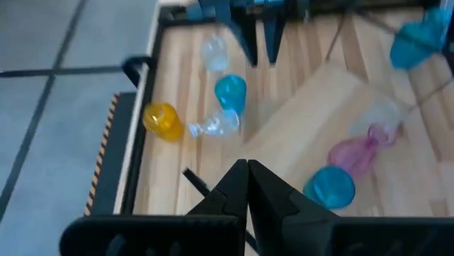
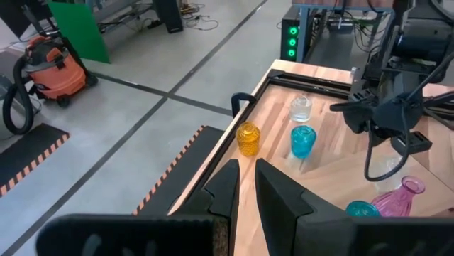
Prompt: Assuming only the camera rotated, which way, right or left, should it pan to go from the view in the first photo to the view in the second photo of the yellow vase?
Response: Left.

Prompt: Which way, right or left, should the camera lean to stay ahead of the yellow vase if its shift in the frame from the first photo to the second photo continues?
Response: Right.

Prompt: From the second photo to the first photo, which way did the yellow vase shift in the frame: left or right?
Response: Left.

